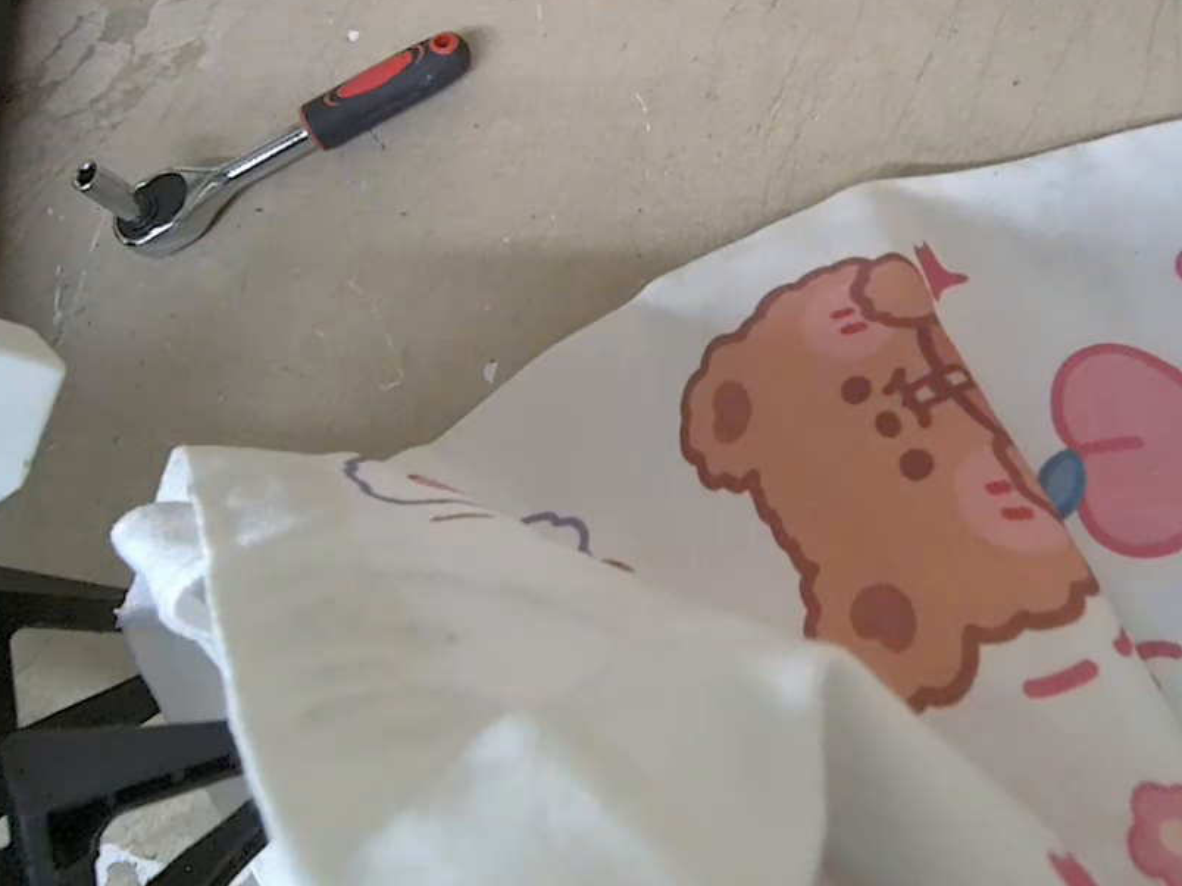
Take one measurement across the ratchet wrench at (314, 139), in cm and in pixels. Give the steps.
Real size ≈ 12.8 cm
Edge pixels: (110, 216), (432, 96)
Size in pixels = √((432 - 110)² + (216 - 96)²) = 344 px
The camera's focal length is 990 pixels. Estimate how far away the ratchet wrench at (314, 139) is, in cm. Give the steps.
Distance from the camera = focal length · real size / size in pixels = 990 · 12.8 / 344 = 36.8 cm
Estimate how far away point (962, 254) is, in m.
0.31
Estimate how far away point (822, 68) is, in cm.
34.9
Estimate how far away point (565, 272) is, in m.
0.34
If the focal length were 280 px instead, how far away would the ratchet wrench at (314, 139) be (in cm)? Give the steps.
Distance from the camera = focal length · real size / size in pixels = 280 · 12.8 / 344 = 10.4 cm
